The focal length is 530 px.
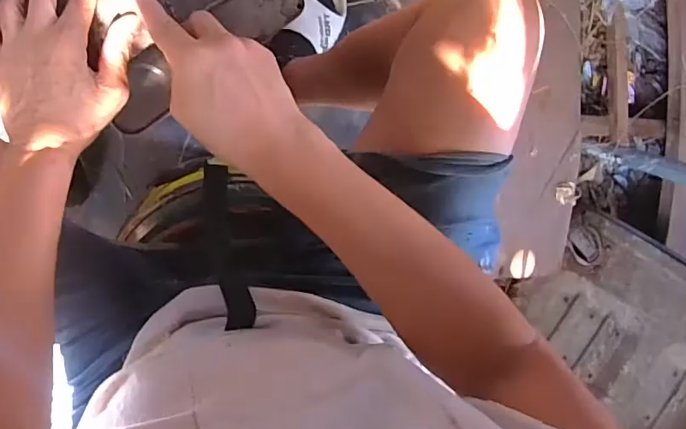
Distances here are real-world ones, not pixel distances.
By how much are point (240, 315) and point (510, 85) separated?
0.918 feet

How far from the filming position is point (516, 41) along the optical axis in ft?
1.297

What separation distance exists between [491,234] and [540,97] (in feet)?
2.024

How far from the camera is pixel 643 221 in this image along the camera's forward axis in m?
1.373

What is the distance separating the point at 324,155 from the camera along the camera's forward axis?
1.131 ft

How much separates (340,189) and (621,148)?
1153 mm

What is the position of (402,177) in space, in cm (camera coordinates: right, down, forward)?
(4.9, -3.0, 43.0)

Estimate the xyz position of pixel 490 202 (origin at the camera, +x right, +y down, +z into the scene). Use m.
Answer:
(0.131, -0.009, 0.456)

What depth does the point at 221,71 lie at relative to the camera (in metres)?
0.320

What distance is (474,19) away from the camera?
0.400 m

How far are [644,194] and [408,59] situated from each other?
1244mm

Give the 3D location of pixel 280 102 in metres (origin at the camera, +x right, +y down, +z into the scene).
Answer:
(-0.041, -0.074, 0.341)

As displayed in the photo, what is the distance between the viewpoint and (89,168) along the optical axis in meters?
0.738

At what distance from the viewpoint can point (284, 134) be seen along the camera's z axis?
1.112 feet

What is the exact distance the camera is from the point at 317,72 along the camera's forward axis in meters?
0.644

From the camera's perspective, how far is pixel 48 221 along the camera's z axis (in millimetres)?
309
